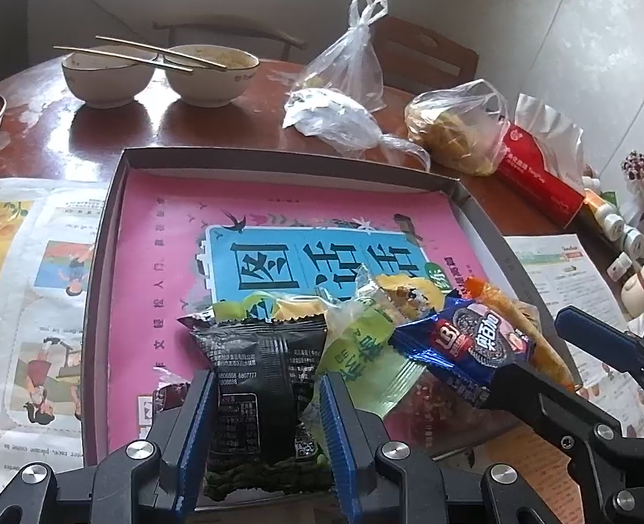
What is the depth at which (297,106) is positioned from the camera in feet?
1.204

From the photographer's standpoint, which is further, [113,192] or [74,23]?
[74,23]

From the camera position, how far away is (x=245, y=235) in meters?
0.239

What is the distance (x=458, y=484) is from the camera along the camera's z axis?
0.233 feet

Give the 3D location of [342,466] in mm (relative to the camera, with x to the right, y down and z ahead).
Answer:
(6, 49, 78)

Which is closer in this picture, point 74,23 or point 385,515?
point 385,515

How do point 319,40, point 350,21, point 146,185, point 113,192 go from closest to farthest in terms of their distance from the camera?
point 113,192, point 146,185, point 350,21, point 319,40

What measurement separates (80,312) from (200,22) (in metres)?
1.159

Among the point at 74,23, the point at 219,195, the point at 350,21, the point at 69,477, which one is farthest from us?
the point at 74,23

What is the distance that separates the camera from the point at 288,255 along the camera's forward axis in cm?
23.8

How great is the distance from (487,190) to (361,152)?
213 millimetres

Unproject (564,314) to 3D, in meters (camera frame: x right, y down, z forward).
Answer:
(0.138, 0.026, 0.170)

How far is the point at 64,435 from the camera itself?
0.124 metres

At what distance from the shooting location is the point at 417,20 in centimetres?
115.1

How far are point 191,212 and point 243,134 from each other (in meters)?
0.165

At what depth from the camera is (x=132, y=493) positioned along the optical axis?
55 millimetres

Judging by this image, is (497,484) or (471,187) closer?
(497,484)

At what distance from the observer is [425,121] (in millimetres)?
441

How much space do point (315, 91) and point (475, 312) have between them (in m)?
0.314

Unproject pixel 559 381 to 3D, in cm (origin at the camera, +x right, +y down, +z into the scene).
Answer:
(14.9, 6.8, 17.9)

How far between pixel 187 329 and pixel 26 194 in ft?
0.620

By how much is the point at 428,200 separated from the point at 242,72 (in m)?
0.237

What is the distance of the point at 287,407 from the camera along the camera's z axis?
0.353 feet
